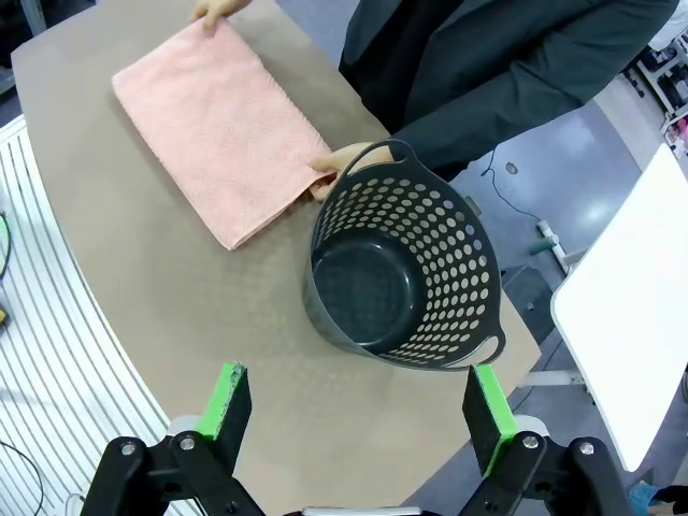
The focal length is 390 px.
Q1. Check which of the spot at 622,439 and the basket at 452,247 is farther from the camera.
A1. The spot at 622,439

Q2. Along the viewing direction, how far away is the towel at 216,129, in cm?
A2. 58.9 centimetres

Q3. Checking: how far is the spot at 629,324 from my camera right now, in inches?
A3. 32.5 inches

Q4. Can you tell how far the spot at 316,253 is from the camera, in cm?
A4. 61.0 centimetres

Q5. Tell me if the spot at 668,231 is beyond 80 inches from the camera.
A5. No

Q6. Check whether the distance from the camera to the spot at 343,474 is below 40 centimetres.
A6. No

